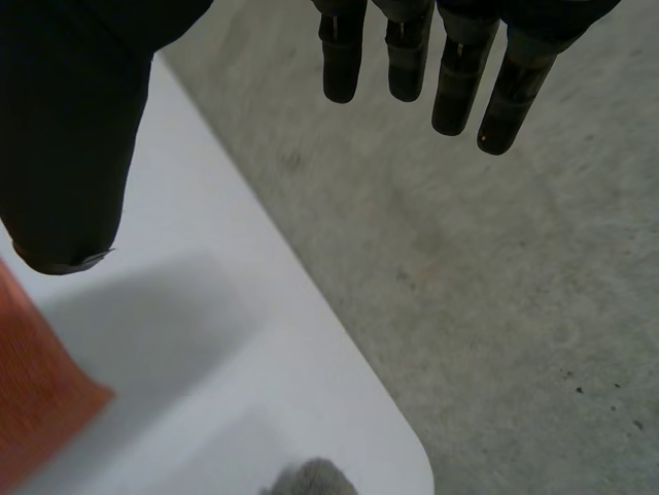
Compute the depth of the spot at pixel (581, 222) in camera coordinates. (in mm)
459

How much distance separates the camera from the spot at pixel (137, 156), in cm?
37.1

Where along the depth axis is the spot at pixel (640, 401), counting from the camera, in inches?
18.6

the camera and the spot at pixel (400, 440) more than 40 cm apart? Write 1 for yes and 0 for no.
1

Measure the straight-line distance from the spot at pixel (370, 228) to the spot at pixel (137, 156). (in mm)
283

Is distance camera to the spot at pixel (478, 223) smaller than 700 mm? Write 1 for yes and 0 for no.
1

